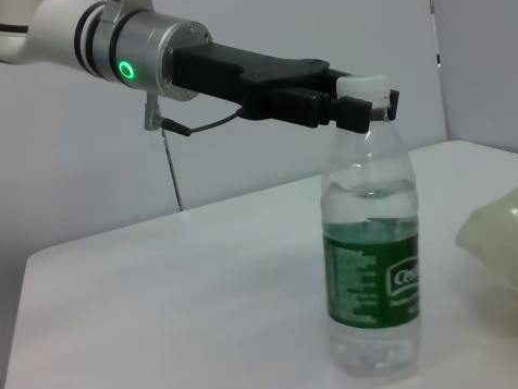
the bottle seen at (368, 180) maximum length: 18.4 centimetres
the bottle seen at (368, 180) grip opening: 5.7 centimetres
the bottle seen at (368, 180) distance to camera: 38.9 centimetres
